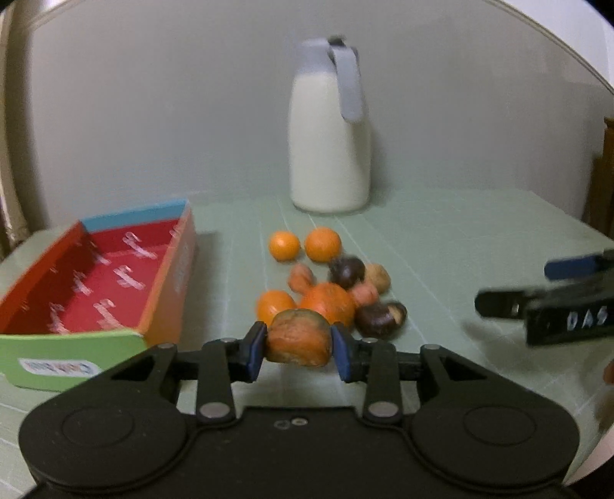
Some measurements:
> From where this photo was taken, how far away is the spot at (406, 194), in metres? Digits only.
0.524
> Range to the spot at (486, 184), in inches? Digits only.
23.9
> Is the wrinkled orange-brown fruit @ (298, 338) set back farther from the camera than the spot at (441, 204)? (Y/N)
N
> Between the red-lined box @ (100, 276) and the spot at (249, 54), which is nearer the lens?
red-lined box @ (100, 276)
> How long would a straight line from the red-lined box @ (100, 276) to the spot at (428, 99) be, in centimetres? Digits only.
66.2
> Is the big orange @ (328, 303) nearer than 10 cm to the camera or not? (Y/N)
N
